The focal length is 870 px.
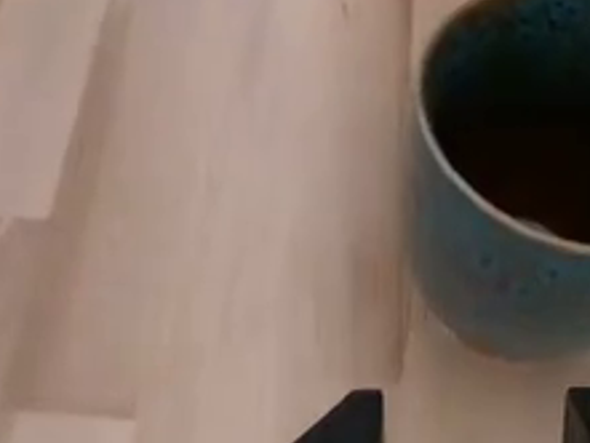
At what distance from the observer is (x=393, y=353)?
0.319 meters

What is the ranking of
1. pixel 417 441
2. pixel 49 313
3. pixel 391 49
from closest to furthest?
pixel 417 441
pixel 49 313
pixel 391 49

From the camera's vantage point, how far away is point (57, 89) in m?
0.386

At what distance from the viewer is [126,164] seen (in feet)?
1.198

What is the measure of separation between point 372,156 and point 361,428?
11.11 inches

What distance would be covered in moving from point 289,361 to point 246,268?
42mm

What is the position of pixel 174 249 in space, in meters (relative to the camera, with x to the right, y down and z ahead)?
(-0.045, 0.011, 0.343)

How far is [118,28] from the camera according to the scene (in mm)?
405

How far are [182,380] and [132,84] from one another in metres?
0.140

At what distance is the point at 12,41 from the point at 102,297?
0.136 metres

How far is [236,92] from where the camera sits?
385mm

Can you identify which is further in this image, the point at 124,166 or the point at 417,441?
the point at 124,166

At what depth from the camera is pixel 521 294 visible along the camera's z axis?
0.253m

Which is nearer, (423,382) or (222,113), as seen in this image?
(423,382)

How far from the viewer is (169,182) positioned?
14.18 inches

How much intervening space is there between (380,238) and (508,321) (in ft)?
0.283

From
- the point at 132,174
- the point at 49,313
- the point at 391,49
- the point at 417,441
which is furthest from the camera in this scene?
the point at 391,49

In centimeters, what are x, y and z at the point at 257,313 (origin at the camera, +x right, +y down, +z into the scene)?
(-1.3, 3.5, 32.8)

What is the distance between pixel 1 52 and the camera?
0.397m

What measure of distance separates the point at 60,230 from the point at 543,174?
186 mm

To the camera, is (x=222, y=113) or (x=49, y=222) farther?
(x=222, y=113)

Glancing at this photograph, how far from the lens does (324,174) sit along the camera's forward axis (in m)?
0.362

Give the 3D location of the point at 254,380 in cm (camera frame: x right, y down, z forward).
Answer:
(-1.3, 5.7, 31.4)
